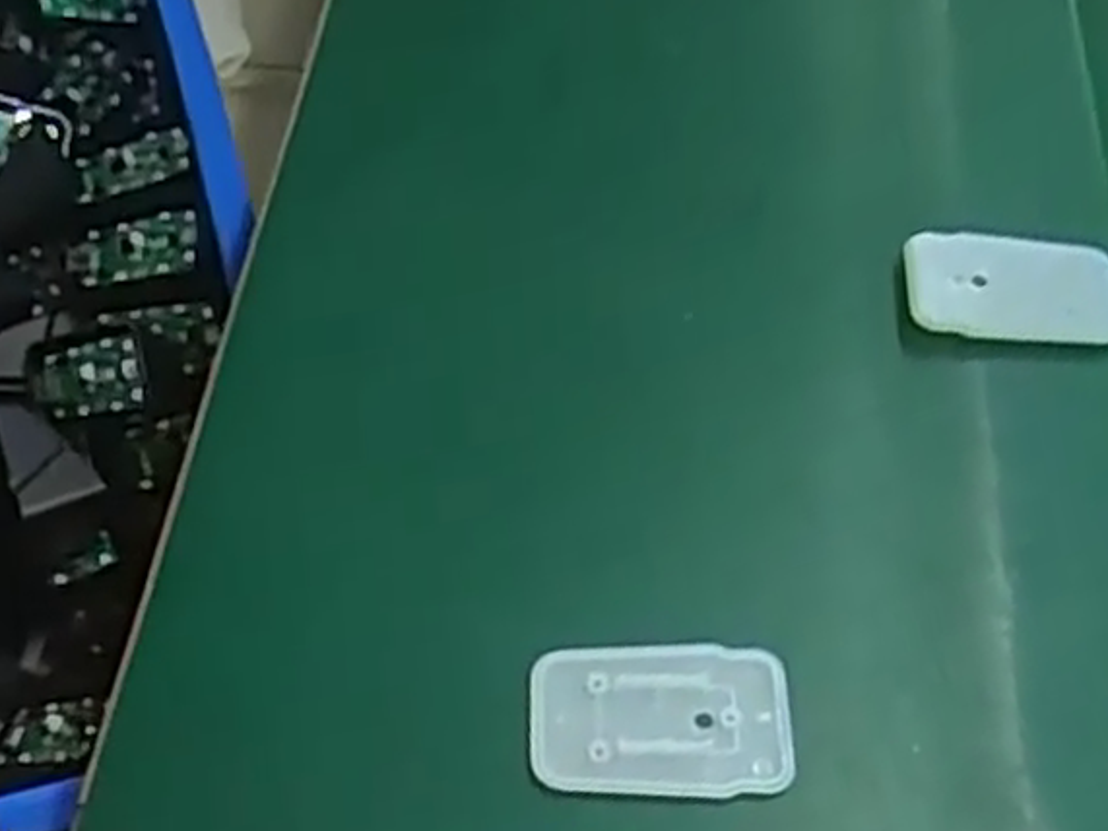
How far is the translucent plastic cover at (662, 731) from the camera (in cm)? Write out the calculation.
Edges: (528, 724), (792, 726)
Real size ≈ 7.1 cm
Apparent size = √((792 - 528)² + (726 - 724)²) = 264 px
Focal length ≈ 1400 px
Distance = focal length · real size / apparent size = 1400 · 7.1 / 264 = 37.7 cm
